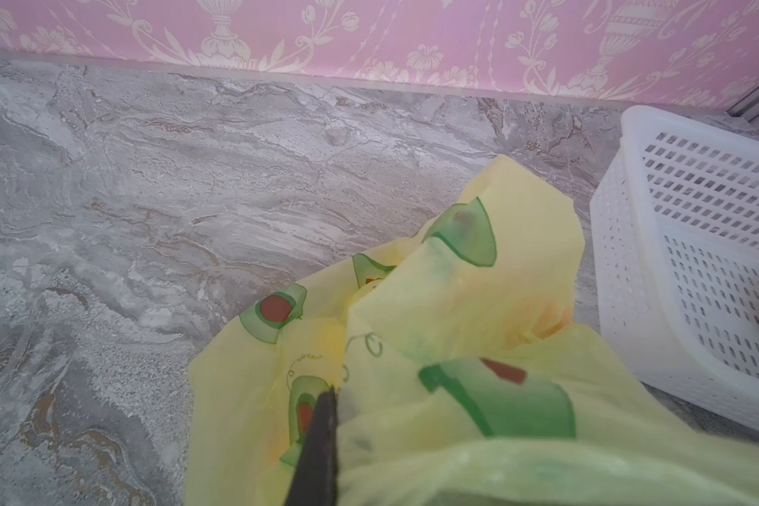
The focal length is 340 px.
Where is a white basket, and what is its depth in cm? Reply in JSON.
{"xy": [708, 205], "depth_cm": 37.5}
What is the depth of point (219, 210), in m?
0.34
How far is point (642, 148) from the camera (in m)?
0.36
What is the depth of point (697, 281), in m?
0.37
